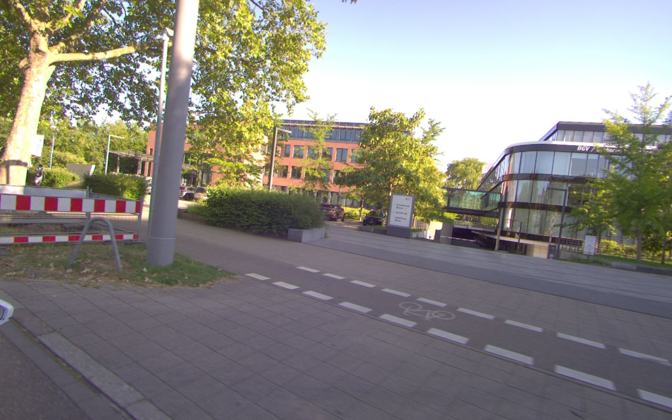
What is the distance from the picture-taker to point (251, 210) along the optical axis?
1311 centimetres

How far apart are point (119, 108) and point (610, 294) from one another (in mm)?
20443

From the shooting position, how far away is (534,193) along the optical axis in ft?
151

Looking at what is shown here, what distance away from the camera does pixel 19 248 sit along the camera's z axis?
6619mm

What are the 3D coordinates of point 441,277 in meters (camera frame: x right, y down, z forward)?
(2.58, 1.38, 8.57)

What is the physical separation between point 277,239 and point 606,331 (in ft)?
31.6

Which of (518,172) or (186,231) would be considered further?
(518,172)

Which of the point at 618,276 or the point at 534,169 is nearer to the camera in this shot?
the point at 618,276

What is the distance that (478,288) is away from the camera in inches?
304

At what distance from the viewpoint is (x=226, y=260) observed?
764cm

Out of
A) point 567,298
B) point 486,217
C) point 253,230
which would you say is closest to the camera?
point 567,298

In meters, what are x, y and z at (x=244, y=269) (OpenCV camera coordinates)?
(-1.87, 0.97, 6.96)

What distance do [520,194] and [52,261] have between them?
168 ft

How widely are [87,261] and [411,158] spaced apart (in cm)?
1842

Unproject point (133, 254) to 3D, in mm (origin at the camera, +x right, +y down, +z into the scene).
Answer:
(-4001, 668, 6788)

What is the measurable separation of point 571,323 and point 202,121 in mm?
15890

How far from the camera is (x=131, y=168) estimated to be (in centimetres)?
7793

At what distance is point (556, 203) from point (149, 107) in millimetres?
46888

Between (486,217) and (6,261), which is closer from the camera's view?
(6,261)

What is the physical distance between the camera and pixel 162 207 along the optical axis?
235 inches

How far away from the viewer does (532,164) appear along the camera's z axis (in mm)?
46377

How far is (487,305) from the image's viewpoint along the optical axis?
628 cm

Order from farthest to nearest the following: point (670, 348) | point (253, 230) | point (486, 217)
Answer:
1. point (486, 217)
2. point (253, 230)
3. point (670, 348)
